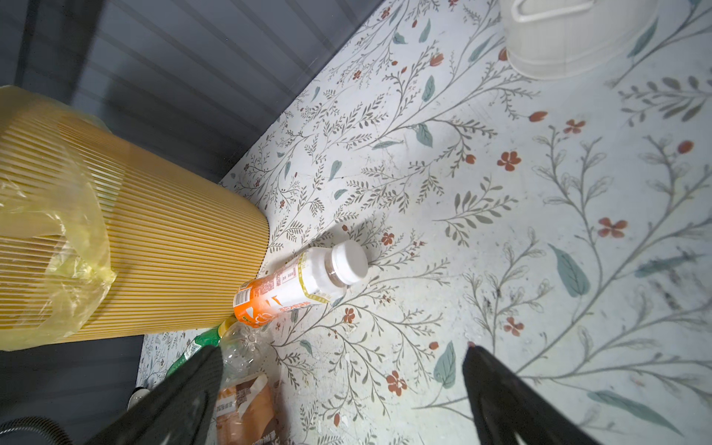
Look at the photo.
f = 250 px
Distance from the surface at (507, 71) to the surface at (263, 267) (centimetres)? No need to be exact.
Around 39 cm.
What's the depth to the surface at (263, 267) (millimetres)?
Around 406 mm.
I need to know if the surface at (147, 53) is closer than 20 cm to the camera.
No.
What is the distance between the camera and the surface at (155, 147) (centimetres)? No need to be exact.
Around 54 cm.
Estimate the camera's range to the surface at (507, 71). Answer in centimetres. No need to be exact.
Around 23 cm.
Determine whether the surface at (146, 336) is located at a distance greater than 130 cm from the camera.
No.
